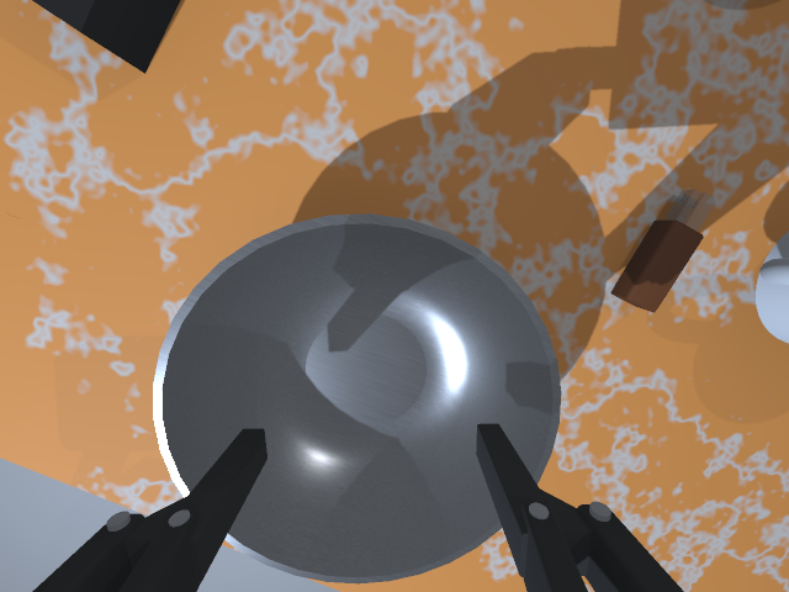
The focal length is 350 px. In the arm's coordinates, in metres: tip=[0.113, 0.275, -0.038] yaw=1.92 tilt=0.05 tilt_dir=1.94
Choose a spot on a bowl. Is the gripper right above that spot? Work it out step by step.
Bowl: pixel (358, 392)
Spot straight below the gripper: (372, 393)
Offset right in the picture ≈ -0.006 m
Offset up in the picture ≈ 0.001 m
Picture right, in the arm's axes = (cos(yaw), sin(yaw)) = (cos(1.92), sin(1.92)) = (-0.342, 0.940)
Picture up, in the arm's axes = (-sin(yaw), cos(yaw)) = (-0.940, -0.342)
Move = offset right × picture right + offset up × picture up = -0.006 × (-0.342, 0.940) + 0.001 × (-0.940, -0.342) = (0.001, -0.006) m
Target = tip + move = (0.113, 0.275) + (0.001, -0.006) = (0.114, 0.269) m
Distance to move = √(0.001² + (-0.006)²) = 0.006 m
Lined up (within 0.02 m)? 0.006 < 0.02, so yes
